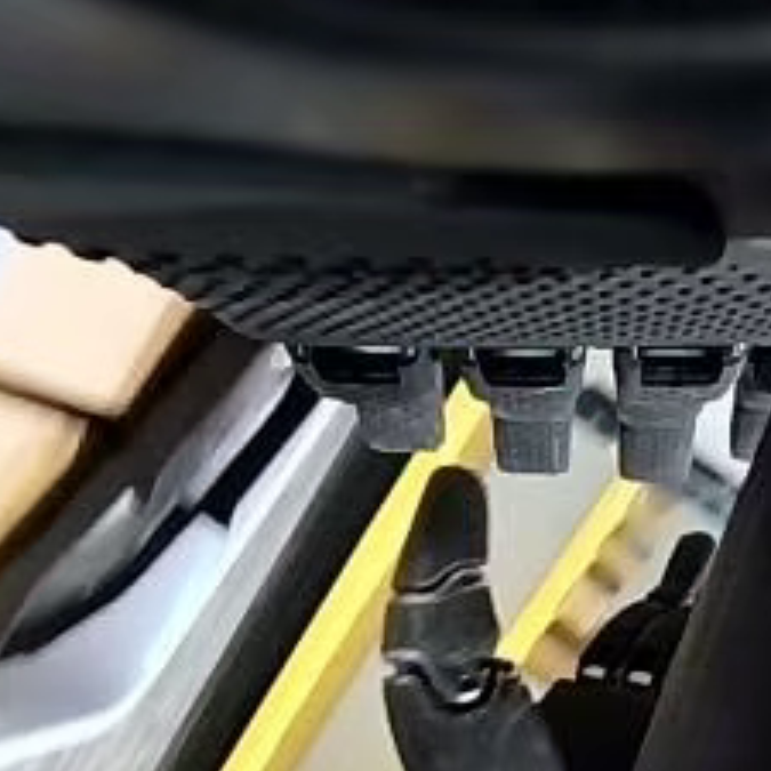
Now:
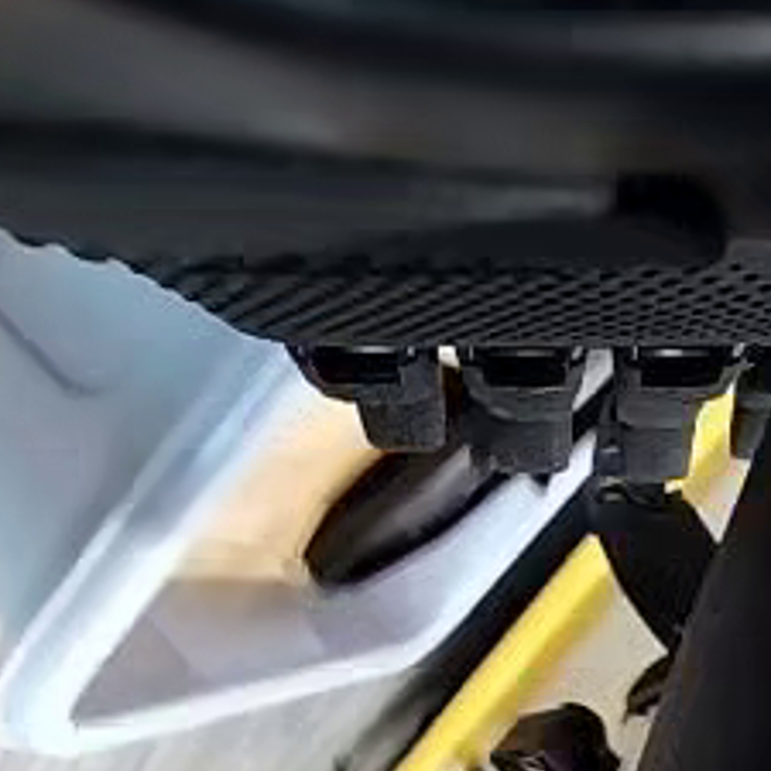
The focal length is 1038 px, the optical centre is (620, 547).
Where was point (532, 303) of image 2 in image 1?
on the gripper
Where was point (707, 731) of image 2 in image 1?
on the gripper
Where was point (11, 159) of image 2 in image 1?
on the gripper
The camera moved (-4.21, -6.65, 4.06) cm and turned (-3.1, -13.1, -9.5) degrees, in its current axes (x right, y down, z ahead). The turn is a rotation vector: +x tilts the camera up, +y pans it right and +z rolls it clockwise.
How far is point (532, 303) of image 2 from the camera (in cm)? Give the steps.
Match in image 1: it moves with the camera, so can't triangulate
Estimated depth ≈ 9.0 cm
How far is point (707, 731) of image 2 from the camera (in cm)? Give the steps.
Match in image 1: it moves with the camera, so can't triangulate
Estimated depth ≈ 8.0 cm
